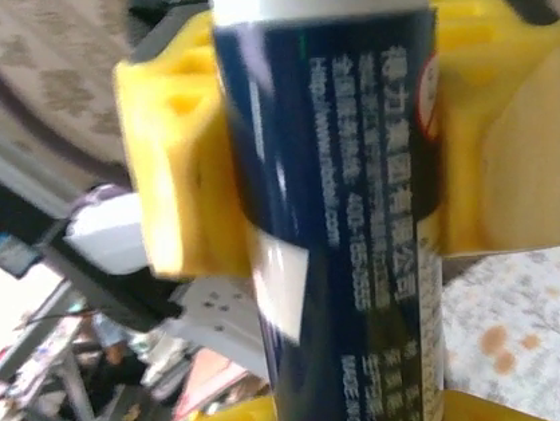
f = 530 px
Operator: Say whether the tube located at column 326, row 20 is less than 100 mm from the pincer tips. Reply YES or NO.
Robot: YES
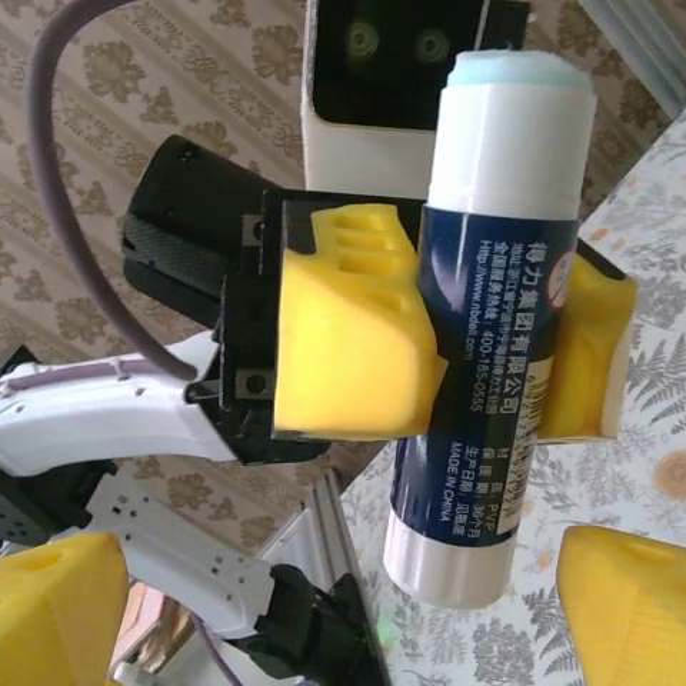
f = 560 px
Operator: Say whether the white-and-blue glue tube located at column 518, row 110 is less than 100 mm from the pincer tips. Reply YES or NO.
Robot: YES
